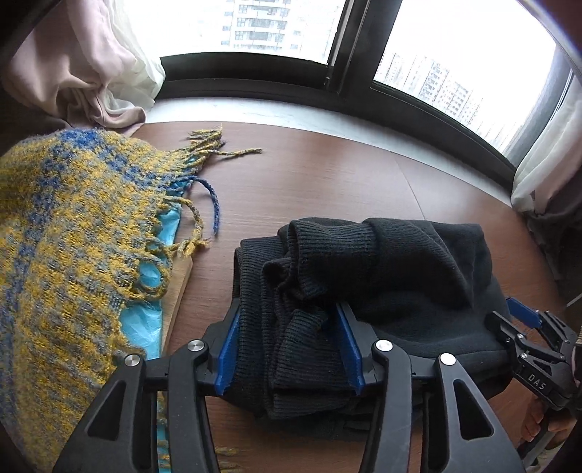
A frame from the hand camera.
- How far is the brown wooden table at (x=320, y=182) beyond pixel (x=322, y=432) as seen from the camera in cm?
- Around 16.1 cm.
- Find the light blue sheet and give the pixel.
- (x=145, y=320)
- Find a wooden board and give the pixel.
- (x=178, y=291)
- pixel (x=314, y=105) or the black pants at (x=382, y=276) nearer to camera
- The black pants at (x=382, y=276).
